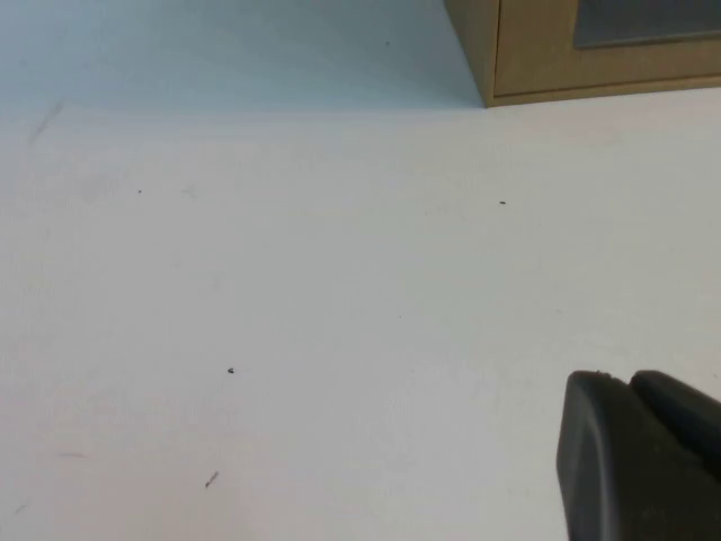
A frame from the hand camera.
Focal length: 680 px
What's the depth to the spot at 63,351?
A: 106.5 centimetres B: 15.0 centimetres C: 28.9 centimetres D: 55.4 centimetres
C
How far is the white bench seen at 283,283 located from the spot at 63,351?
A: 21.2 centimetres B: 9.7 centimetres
B
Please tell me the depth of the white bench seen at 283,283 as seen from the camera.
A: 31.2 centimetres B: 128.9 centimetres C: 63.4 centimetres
A
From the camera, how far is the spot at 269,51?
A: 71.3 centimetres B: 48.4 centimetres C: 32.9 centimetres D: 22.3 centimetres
B
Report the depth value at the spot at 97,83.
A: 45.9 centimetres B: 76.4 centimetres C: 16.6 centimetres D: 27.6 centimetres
A
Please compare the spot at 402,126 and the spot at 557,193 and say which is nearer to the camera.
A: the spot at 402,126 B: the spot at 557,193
B
